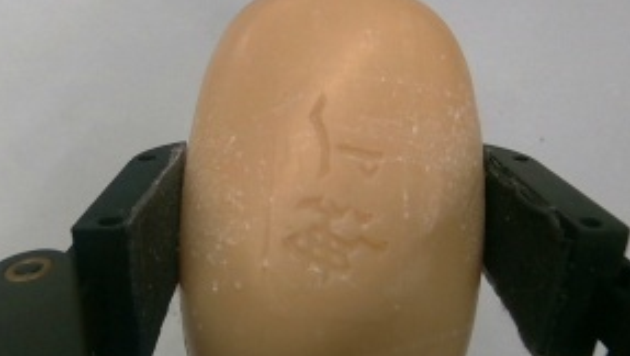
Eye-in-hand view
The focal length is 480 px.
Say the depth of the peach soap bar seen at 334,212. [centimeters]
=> approx. 7.8 centimeters
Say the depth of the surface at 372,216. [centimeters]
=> approx. 7.8 centimeters
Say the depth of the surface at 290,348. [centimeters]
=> approx. 7.7 centimeters
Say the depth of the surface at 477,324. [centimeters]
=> approx. 17.8 centimeters
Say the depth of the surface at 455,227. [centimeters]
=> approx. 8.4 centimeters
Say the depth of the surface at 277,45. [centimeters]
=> approx. 8.8 centimeters
